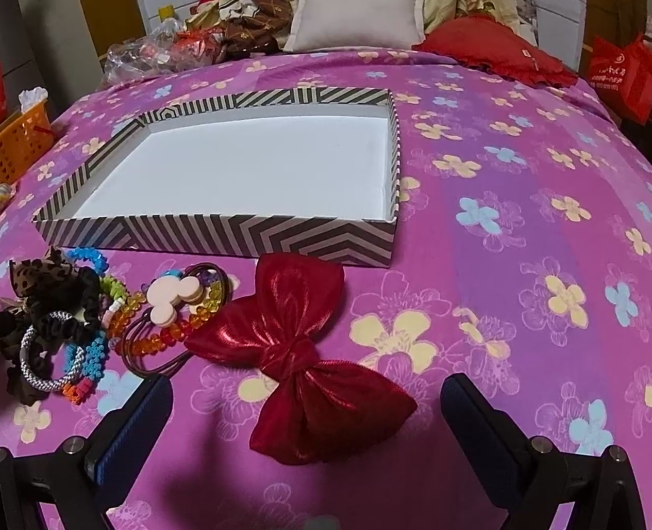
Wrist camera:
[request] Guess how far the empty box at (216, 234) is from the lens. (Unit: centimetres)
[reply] Its depth is about 18.6 centimeters.
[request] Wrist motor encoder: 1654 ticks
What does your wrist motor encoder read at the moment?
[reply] 1654 ticks
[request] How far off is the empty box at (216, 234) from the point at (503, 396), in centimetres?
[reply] I get 18.5 centimeters.
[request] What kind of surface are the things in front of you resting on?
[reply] They are on a bed covered with a purple and pink floral sheet.
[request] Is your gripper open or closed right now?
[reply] My gripper is open, with its two fingers spread apart.
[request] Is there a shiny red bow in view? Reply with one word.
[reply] Yes
